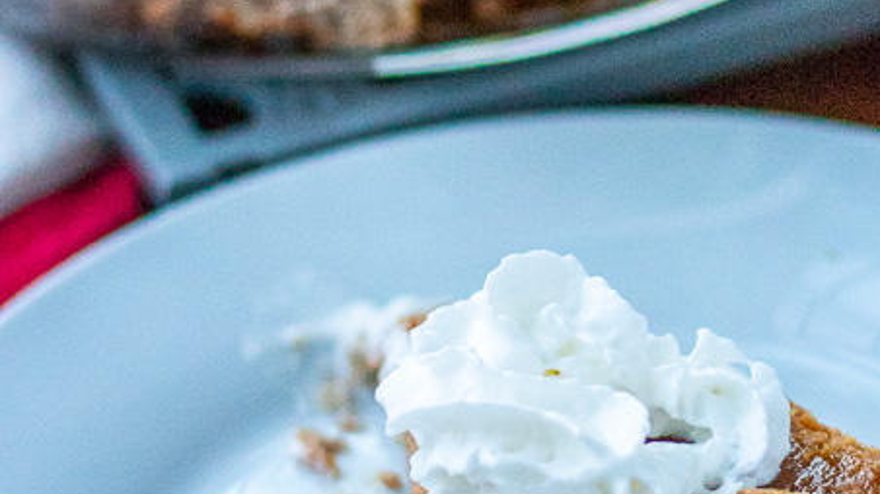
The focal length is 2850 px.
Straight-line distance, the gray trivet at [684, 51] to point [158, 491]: 13.8 cm.
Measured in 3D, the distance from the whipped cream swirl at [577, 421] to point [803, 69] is 14.8 cm.
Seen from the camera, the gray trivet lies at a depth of 53.9 cm.
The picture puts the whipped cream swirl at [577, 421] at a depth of 42.0 cm.
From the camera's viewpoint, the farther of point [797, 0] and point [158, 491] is point [797, 0].
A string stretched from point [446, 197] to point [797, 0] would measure 8.4 cm.
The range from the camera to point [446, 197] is 50.4 cm.
